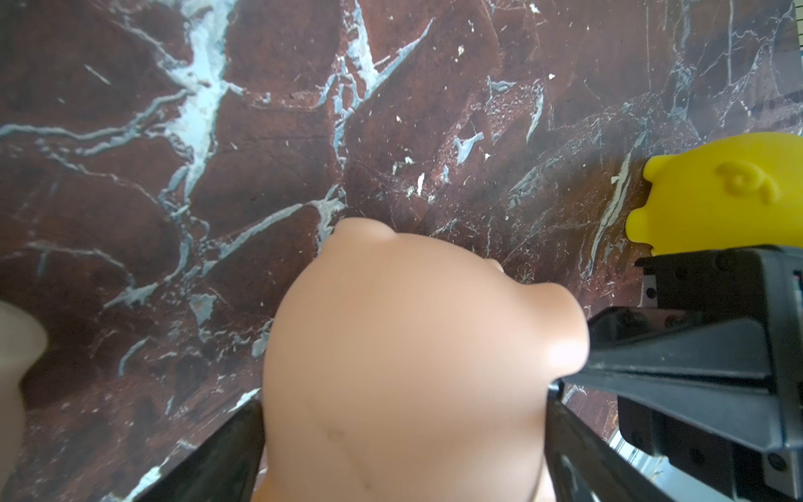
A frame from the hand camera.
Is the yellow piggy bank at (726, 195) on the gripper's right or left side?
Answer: right
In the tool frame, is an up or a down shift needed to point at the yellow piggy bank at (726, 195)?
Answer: up
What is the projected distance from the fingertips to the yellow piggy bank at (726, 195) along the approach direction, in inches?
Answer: approx. 4.6 inches
